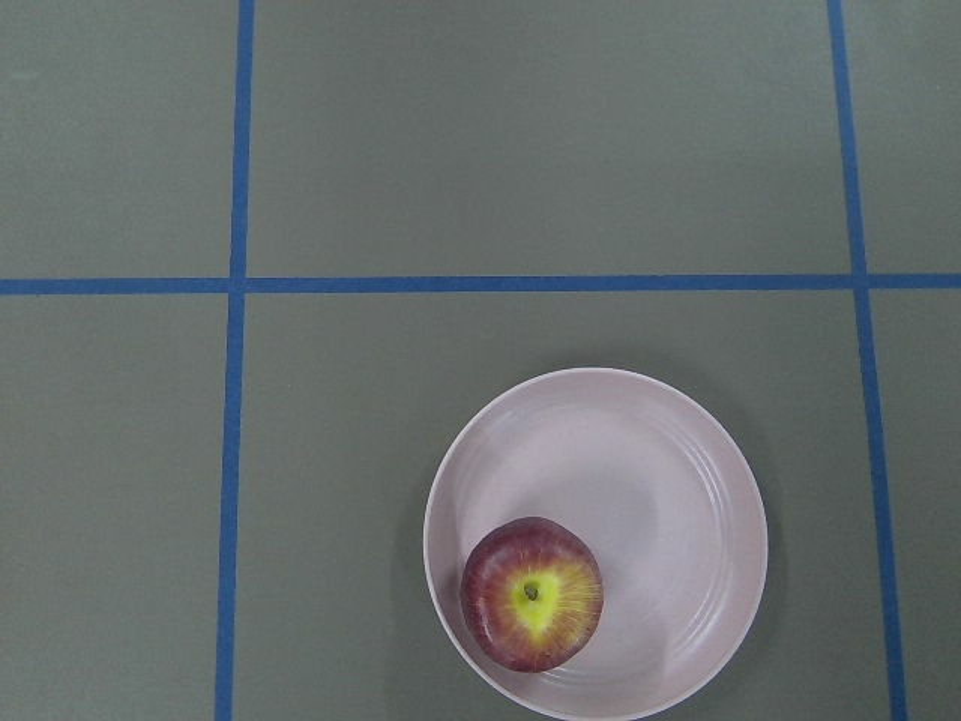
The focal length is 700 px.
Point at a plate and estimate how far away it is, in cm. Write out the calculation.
Pixel: (605, 451)
Edges: (424, 544), (766, 544)
Size in pixels = 766 - 424 = 342 px
Real size ≈ 20.1 cm
Depth = focal length * real size / size in pixels = 700 * 20.1 / 342 = 41.1 cm
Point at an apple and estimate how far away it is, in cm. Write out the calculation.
Pixel: (532, 589)
Edges: (479, 543), (583, 647)
Size in pixels = sqrt((583 - 479)^2 + (647 - 543)^2) = 147 px
Real size ≈ 7.4 cm
Depth = focal length * real size / size in pixels = 700 * 7.4 / 147 = 35.2 cm
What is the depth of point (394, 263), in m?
0.448
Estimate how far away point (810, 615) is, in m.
0.425
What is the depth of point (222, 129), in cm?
45.6
